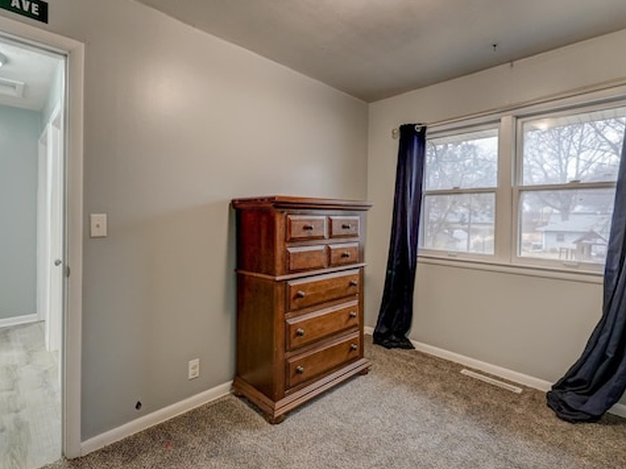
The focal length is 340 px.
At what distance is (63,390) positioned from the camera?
158cm

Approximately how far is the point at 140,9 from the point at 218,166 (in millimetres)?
956

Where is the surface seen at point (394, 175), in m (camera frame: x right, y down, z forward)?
(0.76, -0.57, 3.30)

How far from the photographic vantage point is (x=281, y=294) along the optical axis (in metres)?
2.00

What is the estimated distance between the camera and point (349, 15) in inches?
75.4

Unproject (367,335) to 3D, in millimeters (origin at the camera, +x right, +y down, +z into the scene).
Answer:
(515, 1008, 3503)

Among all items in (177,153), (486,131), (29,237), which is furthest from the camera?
(29,237)

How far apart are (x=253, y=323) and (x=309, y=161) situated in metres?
1.41

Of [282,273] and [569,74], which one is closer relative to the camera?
[282,273]

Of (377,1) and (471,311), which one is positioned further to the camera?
(471,311)

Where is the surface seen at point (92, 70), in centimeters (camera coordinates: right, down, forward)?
(-112, -83, 156)

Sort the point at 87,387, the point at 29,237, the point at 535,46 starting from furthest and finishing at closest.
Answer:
the point at 29,237 > the point at 535,46 > the point at 87,387

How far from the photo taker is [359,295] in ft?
8.48

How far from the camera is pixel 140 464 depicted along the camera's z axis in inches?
62.4

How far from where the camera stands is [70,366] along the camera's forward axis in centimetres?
156

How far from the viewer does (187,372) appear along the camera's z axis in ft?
6.72

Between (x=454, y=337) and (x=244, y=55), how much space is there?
279 centimetres

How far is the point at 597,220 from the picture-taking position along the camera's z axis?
95.3 inches

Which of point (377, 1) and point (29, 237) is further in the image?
point (29, 237)

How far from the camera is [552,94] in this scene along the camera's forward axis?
8.03ft

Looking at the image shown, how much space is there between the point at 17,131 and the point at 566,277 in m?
5.17

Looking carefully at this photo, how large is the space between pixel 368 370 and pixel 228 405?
43.8 inches

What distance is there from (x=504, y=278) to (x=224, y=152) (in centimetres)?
230
